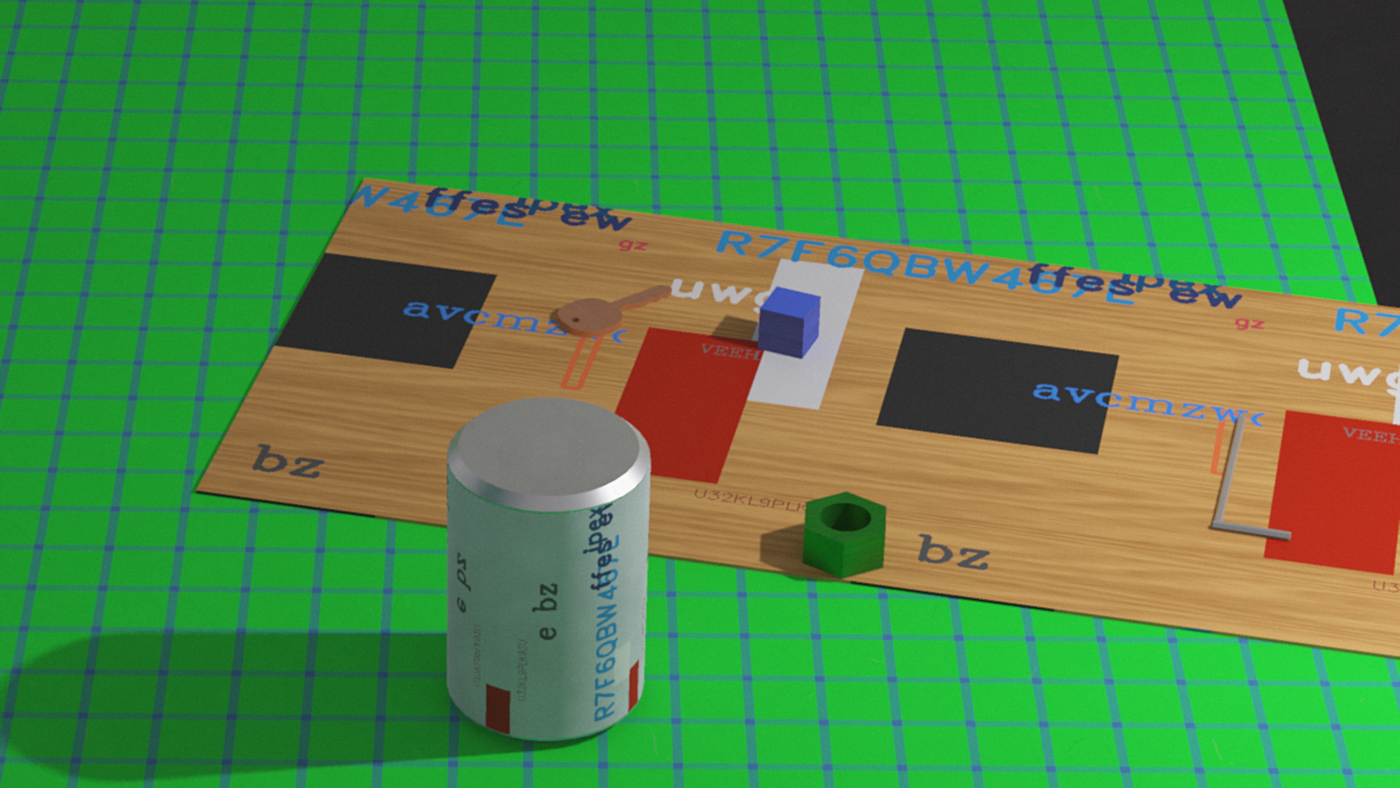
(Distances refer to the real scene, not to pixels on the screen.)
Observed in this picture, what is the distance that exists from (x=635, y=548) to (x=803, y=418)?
0.235 meters

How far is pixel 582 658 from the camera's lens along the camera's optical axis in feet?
5.153

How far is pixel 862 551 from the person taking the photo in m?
1.684

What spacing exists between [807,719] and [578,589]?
4.49 inches

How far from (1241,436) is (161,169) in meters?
0.512

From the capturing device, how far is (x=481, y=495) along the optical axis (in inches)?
60.61

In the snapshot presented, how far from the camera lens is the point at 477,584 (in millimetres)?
1561

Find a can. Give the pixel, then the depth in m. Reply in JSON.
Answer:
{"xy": [547, 569], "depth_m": 1.546}

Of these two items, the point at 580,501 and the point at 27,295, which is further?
the point at 27,295

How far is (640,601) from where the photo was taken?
1.584m

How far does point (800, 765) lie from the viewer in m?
1.586

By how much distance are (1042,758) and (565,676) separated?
0.593 feet

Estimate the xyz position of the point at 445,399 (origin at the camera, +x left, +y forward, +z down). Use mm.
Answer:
(106, 1788, 2)

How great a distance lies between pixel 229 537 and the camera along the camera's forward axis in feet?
5.578

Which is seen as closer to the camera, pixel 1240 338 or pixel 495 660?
pixel 495 660

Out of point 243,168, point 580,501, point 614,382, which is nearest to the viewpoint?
point 580,501

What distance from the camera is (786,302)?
1824 mm

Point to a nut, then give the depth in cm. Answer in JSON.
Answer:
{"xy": [844, 535], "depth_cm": 168.2}

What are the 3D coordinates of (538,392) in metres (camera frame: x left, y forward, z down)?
(0.068, 1.795, -0.001)
